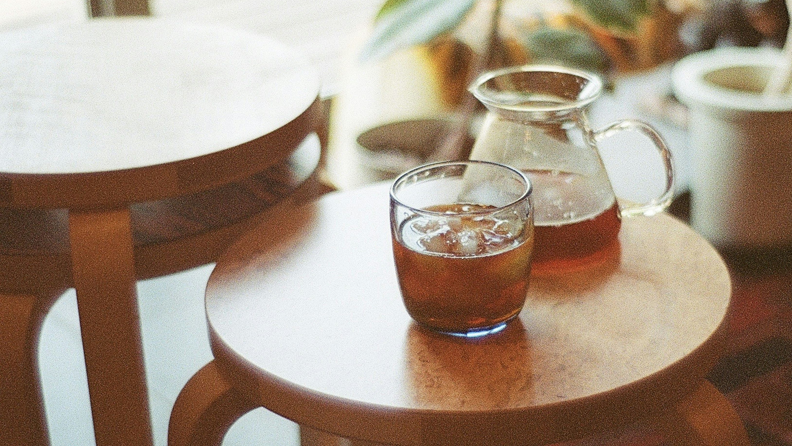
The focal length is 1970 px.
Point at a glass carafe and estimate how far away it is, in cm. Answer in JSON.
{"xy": [559, 156], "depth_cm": 143.3}
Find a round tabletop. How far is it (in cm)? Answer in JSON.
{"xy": [455, 387], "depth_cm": 128.9}
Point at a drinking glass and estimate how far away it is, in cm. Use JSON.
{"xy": [462, 245], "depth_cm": 132.3}
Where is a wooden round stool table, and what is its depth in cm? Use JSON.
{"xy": [485, 404], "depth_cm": 127.0}
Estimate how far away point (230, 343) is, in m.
1.336
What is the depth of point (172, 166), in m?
1.456
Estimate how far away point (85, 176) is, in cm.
142.9
